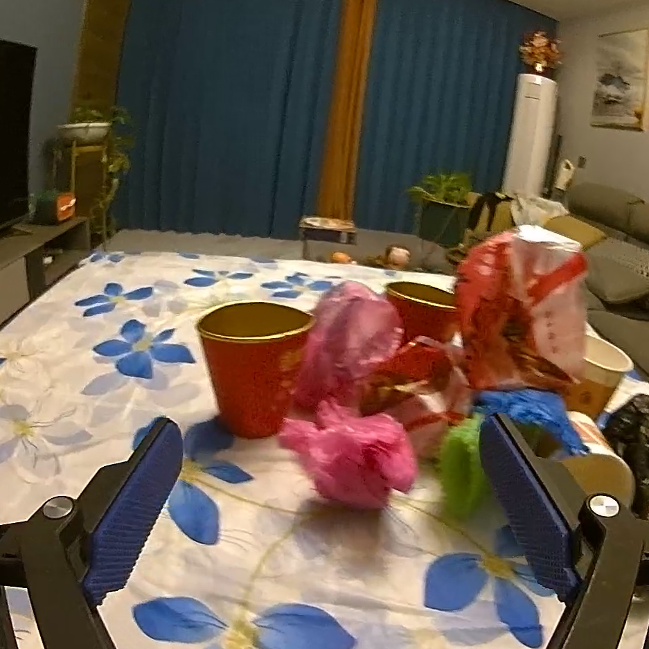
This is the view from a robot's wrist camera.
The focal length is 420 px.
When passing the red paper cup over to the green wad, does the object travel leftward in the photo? no
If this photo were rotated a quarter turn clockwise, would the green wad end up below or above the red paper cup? below
